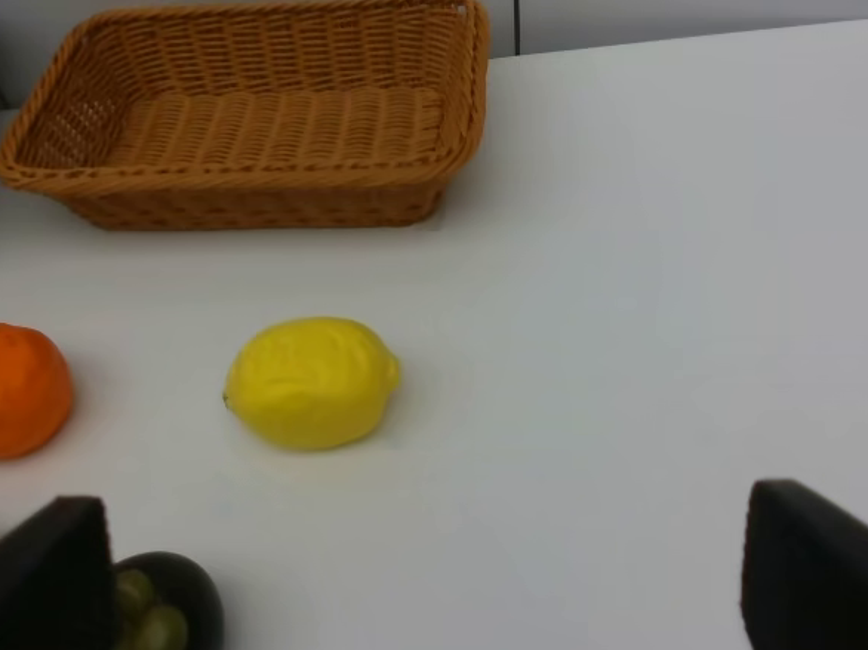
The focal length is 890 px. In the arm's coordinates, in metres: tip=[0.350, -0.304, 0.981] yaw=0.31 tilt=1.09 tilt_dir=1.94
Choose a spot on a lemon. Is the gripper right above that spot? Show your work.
Lemon: pixel (313, 382)
Where the gripper would land: below the picture
Gap right in the picture ≈ -0.070 m
Gap up in the picture ≈ 0.189 m
Picture right, in the arm's axes = (cos(yaw), sin(yaw)) = (cos(0.31), sin(0.31)) = (0.952, 0.305)
Picture up, in the arm's axes = (-sin(yaw), cos(yaw)) = (-0.305, 0.952)
Move = gap right × picture right + gap up × picture up = -0.070 × (0.952, 0.305) + 0.189 × (-0.305, 0.952) = (-0.124, 0.159) m
Goal = tip + move = (0.350, -0.304) + (-0.124, 0.159) = (0.226, -0.145) m
Distance to move = √((-0.124)² + 0.159²) = 0.202 m
Lined up (within 0.02 m)? 0.202 ≥ 0.02, so no
